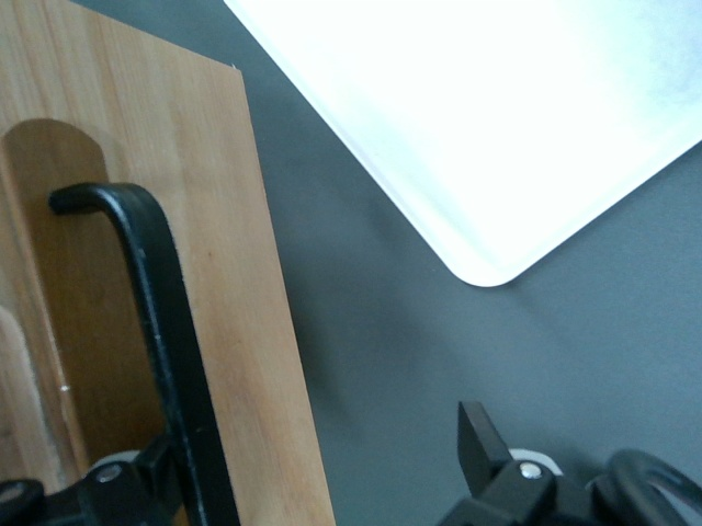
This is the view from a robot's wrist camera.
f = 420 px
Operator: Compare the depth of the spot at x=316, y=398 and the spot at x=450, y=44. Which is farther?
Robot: the spot at x=316, y=398
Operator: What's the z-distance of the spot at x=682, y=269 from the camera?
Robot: 0.286m
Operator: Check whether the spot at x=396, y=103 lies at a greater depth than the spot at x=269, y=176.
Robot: no
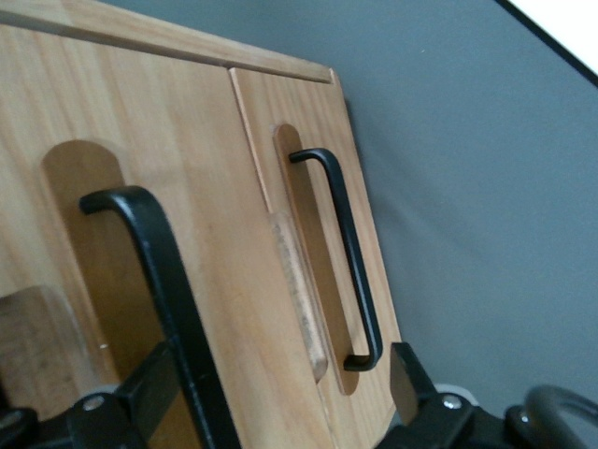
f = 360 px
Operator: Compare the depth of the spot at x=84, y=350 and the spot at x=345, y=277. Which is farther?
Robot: the spot at x=345, y=277
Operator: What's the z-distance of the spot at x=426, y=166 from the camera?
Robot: 0.341m
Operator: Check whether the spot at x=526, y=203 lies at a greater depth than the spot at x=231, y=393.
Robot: yes
